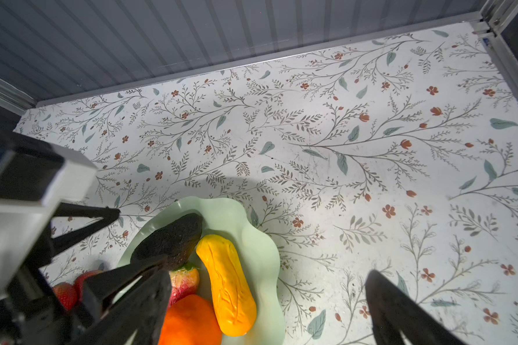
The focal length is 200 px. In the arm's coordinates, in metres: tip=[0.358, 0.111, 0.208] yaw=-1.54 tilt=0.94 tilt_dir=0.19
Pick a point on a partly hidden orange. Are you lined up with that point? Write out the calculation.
Partly hidden orange: at (190, 329)
Spot straight below the gripper: (297, 275)
Gap right in the image ≈ -0.114 m
Gap up in the image ≈ -0.049 m
Image right, in the arm's axes = (cos(yaw), sin(yaw)) = (cos(-1.54), sin(-1.54)) = (0.031, -1.000)
Image up, in the arm's axes = (-sin(yaw), cos(yaw)) = (1.000, 0.031)
Move = gap right × image right + gap up × image up = -0.114 × (0.031, -1.000) + (-0.049) × (1.000, 0.031) = (-0.053, 0.112) m
Goal = tip + move = (0.358, 0.111) + (-0.053, 0.112) = (0.305, 0.223) m
Length of the move = √((-0.053)² + 0.112²) = 0.124 m
Lined up (within 0.02 m)? 0.124 ≥ 0.02, so no
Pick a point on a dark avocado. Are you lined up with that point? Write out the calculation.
Dark avocado: at (173, 241)
Spot straight below the gripper: (297, 275)
Gap right in the image ≈ -0.146 m
Gap up in the image ≈ 0.038 m
Image right, in the arm's axes = (cos(yaw), sin(yaw)) = (cos(-1.54), sin(-1.54)) = (0.031, -1.000)
Image up, in the arm's axes = (-sin(yaw), cos(yaw)) = (1.000, 0.031)
Move = gap right × image right + gap up × image up = -0.146 × (0.031, -1.000) + 0.038 × (1.000, 0.031) = (0.033, 0.147) m
Goal = tip + move = (0.358, 0.111) + (0.033, 0.147) = (0.391, 0.258) m
Length of the move = √(0.033² + 0.147²) = 0.151 m
Lined up (within 0.02 m)? 0.151 ≥ 0.02, so no
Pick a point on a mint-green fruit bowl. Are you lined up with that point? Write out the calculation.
Mint-green fruit bowl: at (223, 213)
Spot straight below the gripper: (297, 275)
Gap right in the image ≈ -0.093 m
Gap up in the image ≈ 0.073 m
Image right, in the arm's axes = (cos(yaw), sin(yaw)) = (cos(-1.54), sin(-1.54)) = (0.031, -1.000)
Image up, in the arm's axes = (-sin(yaw), cos(yaw)) = (1.000, 0.031)
Move = gap right × image right + gap up × image up = -0.093 × (0.031, -1.000) + 0.073 × (1.000, 0.031) = (0.070, 0.095) m
Goal = tip + move = (0.358, 0.111) + (0.070, 0.095) = (0.428, 0.206) m
Length of the move = √(0.070² + 0.095²) = 0.118 m
Lined up (within 0.02 m)? 0.118 ≥ 0.02, so no
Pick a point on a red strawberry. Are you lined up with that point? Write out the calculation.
Red strawberry: at (64, 291)
Spot straight below the gripper: (297, 275)
Gap right in the image ≈ -0.321 m
Gap up in the image ≈ -0.016 m
Image right, in the arm's axes = (cos(yaw), sin(yaw)) = (cos(-1.54), sin(-1.54)) = (0.031, -1.000)
Image up, in the arm's axes = (-sin(yaw), cos(yaw)) = (1.000, 0.031)
Move = gap right × image right + gap up × image up = -0.321 × (0.031, -1.000) + (-0.016) × (1.000, 0.031) = (-0.026, 0.321) m
Goal = tip + move = (0.358, 0.111) + (-0.026, 0.321) = (0.332, 0.432) m
Length of the move = √((-0.026)² + 0.321²) = 0.322 m
Lined up (within 0.02 m)? 0.322 ≥ 0.02, so no
